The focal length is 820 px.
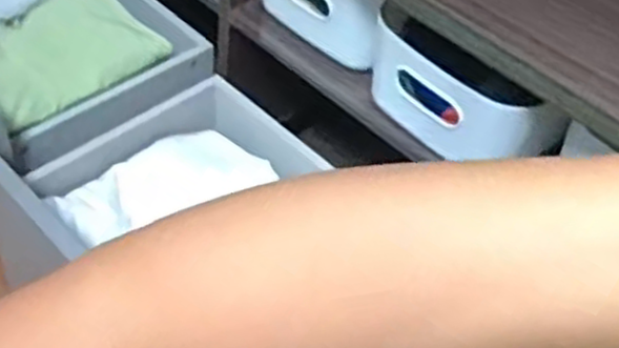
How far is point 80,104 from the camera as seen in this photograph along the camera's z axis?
1.005m

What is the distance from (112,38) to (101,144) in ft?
0.534

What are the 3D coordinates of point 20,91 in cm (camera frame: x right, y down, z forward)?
(-34.7, -9.8, 97.2)

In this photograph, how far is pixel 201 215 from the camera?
0.234m

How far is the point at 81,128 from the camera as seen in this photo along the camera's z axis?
1.005 meters

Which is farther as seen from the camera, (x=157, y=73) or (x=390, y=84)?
(x=157, y=73)

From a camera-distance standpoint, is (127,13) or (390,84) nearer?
(390,84)

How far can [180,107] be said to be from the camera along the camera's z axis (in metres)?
1.034

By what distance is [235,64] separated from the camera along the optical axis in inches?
43.51

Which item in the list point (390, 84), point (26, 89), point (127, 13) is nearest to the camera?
point (390, 84)

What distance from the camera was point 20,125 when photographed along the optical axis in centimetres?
95.3

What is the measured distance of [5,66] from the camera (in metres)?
0.992

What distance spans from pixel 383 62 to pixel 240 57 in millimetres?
309

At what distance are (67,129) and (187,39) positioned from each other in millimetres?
212

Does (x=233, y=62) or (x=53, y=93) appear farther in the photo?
(x=233, y=62)

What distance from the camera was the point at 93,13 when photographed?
1044 millimetres

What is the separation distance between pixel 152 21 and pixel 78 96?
0.533ft

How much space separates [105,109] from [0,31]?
0.173 metres

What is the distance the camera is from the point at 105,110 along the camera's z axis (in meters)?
1.017

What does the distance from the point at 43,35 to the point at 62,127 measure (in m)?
0.119

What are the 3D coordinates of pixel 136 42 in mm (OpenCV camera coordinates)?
(-226, -171, 1058)

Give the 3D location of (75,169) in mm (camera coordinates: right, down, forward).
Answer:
(-273, -5, 943)

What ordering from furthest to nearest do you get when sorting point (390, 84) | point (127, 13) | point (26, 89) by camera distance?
point (127, 13) → point (26, 89) → point (390, 84)
